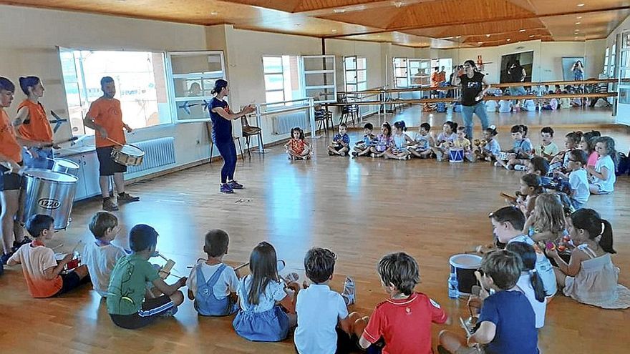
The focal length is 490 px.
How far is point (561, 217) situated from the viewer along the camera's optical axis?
10.2 feet

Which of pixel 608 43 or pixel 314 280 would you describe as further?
pixel 608 43

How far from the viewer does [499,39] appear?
17547mm

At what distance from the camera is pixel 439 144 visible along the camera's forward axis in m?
7.70

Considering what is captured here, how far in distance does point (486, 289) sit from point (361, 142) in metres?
6.46

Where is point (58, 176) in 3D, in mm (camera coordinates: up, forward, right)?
(6, 4262, -2212)

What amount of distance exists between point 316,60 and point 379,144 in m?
4.75

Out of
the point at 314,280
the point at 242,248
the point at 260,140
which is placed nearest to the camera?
the point at 314,280

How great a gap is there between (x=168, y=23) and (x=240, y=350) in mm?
6461

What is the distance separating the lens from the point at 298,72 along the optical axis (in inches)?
459

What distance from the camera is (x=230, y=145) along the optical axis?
6.16 metres

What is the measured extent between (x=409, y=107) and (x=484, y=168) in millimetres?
12414

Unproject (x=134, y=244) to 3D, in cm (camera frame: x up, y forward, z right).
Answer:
(-38, 278, -102)

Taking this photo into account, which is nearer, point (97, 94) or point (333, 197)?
point (333, 197)

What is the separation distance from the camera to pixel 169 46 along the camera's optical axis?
7840mm

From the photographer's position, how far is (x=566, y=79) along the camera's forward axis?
58.3ft

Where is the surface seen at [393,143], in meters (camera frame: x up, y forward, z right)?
(0.55, 8.05, 1.28)

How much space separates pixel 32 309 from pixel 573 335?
326 centimetres

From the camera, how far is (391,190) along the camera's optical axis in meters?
5.88

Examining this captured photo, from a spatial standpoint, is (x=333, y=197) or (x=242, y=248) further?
(x=333, y=197)

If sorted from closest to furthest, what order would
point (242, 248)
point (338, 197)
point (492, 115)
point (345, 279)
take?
point (345, 279)
point (242, 248)
point (338, 197)
point (492, 115)

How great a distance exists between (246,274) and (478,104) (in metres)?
5.72

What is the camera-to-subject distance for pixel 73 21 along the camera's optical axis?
625 centimetres
